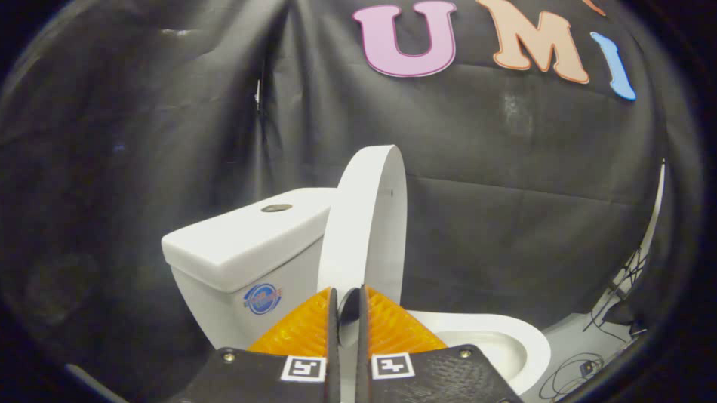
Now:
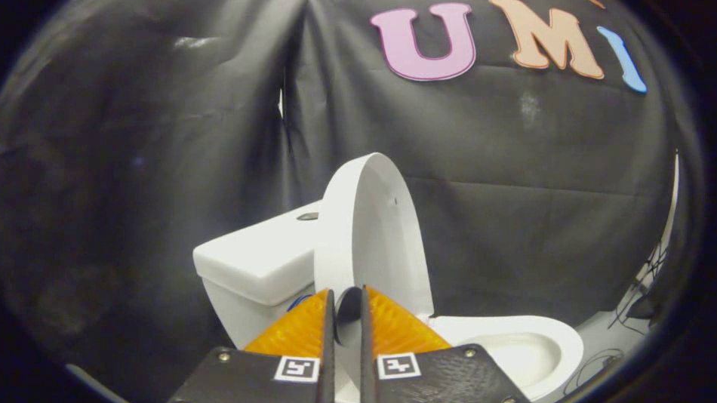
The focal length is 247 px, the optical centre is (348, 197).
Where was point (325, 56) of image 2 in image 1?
[305, 50]
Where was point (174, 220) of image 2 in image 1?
[148, 209]
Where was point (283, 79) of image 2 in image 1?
[261, 71]
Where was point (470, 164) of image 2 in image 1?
[441, 161]
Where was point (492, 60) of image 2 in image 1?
[472, 60]
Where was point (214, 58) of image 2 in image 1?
[194, 50]
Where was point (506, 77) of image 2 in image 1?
[484, 77]
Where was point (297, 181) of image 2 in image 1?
[269, 172]
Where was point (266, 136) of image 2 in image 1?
[241, 127]
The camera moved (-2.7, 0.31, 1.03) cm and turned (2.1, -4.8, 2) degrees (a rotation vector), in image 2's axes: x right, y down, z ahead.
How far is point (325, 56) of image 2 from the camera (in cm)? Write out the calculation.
Match in image 1: (305, 50)
Lens distortion: too large to triangulate
Depth ~ 69.2 cm
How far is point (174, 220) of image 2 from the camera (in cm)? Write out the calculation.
Match in image 1: (148, 209)
Lens distortion: too large to triangulate
Depth ~ 42.8 cm
